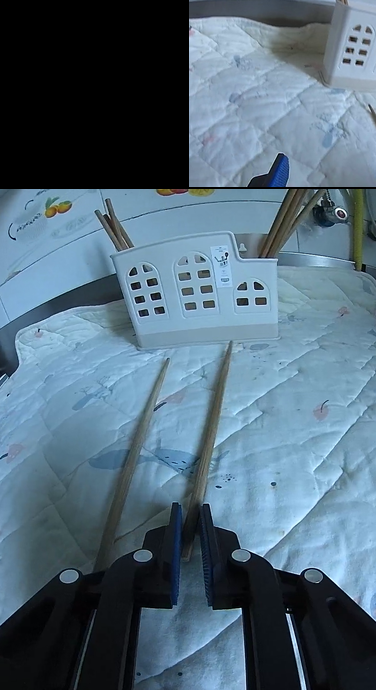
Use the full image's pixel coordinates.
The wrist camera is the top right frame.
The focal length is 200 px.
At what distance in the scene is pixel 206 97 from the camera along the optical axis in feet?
0.98

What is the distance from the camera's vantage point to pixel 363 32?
279mm

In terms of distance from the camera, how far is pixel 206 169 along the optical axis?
7.93 inches

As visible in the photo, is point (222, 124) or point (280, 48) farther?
point (280, 48)

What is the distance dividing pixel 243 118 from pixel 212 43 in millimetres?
213

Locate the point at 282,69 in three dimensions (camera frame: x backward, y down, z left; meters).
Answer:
(-0.375, -0.045, 0.001)

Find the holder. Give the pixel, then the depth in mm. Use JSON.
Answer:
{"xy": [374, 54], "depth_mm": 300}

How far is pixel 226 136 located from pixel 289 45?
25.2 centimetres

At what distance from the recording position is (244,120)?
0.870ft

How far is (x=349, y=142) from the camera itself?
0.24 metres

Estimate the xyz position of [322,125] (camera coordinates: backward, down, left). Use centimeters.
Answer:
(-26.5, 4.3, -5.3)

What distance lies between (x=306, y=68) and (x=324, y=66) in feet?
0.13

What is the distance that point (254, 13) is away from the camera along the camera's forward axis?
1.291 ft

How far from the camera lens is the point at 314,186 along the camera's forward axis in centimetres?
19.4

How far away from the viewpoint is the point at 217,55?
0.40 meters

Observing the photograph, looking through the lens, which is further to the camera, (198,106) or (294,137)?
(198,106)

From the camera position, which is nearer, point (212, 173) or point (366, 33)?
point (212, 173)

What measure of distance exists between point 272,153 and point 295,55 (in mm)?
248
